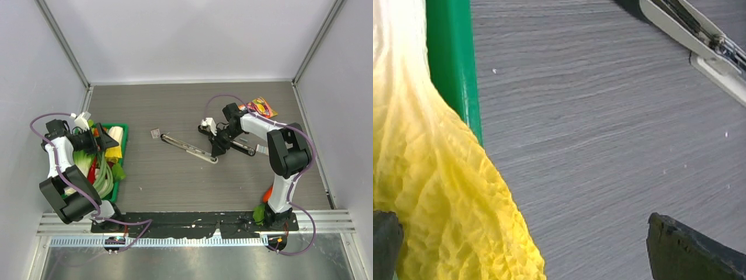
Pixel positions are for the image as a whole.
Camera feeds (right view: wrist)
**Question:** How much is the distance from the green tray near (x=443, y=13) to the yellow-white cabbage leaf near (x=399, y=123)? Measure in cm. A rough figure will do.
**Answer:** Approximately 6 cm.

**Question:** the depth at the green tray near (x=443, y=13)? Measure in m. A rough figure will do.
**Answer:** Close to 0.19 m.

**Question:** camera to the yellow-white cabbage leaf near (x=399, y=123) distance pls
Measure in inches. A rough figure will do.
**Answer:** 6 in, roughly.

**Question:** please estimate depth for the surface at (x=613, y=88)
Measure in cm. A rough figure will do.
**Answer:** 36 cm from the camera.

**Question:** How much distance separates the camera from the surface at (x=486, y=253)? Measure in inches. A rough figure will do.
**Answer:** Maybe 6 in.

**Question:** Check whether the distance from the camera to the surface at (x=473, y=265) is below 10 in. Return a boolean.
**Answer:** True

